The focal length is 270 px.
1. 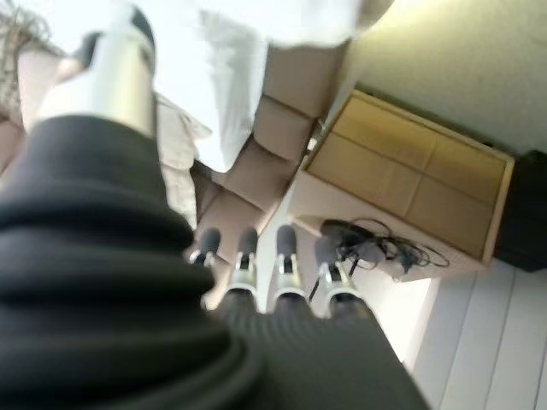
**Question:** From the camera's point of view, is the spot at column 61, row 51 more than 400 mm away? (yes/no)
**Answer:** yes

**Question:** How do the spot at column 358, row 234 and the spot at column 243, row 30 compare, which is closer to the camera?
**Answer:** Should be the spot at column 243, row 30.

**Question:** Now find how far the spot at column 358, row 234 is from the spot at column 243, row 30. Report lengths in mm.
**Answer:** Close to 523 mm.

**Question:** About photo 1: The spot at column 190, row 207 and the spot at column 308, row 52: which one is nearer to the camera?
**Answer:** Closer: the spot at column 308, row 52

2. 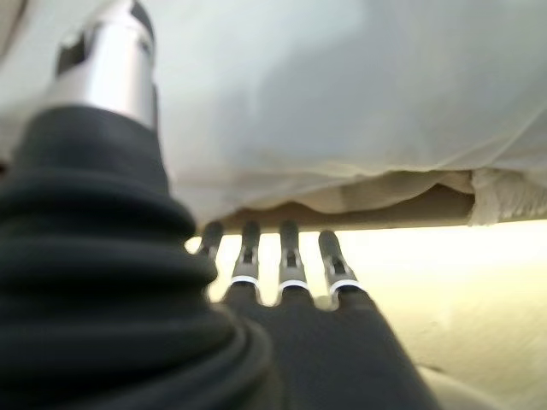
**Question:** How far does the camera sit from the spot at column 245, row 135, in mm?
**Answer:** It's about 214 mm away.

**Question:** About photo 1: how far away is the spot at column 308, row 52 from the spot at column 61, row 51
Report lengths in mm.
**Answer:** Approximately 600 mm.

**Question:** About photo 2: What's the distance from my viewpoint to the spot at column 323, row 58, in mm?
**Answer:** Looks like 186 mm.

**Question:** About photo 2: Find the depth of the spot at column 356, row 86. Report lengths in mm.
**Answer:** Somewhere near 187 mm.

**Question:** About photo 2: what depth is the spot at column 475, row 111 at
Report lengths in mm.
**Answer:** I'd say 189 mm.

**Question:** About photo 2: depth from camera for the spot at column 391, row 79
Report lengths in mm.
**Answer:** It's roughly 183 mm from the lens.

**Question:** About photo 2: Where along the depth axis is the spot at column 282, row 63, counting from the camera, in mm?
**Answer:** The camera is 195 mm from the spot at column 282, row 63.

